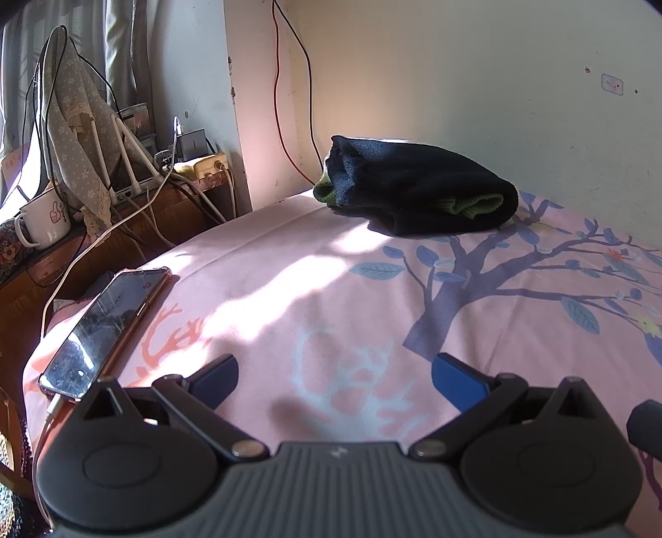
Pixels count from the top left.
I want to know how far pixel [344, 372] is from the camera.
6.6 inches
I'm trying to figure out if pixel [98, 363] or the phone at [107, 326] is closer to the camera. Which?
pixel [98, 363]
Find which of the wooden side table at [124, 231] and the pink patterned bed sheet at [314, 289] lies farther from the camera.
the wooden side table
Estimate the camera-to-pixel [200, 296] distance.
9.4 inches
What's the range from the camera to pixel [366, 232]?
12.5 inches
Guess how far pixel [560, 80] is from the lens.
10.5 inches
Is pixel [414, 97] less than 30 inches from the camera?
yes
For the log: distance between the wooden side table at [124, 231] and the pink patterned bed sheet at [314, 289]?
15.1 inches
